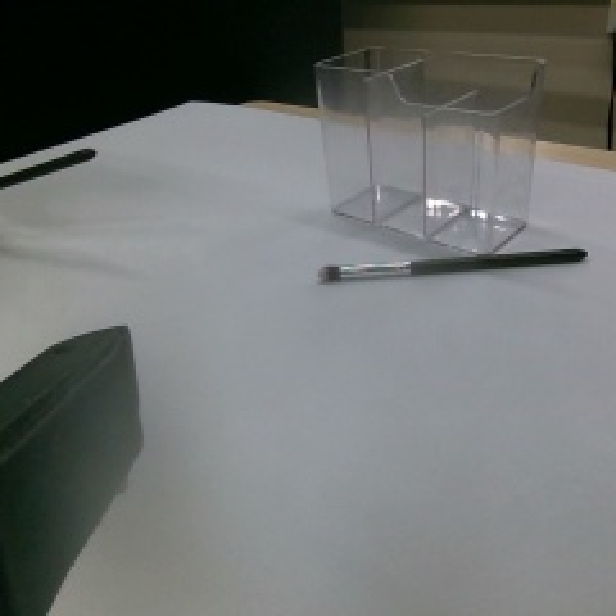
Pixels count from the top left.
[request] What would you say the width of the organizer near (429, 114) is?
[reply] about 0.132 m
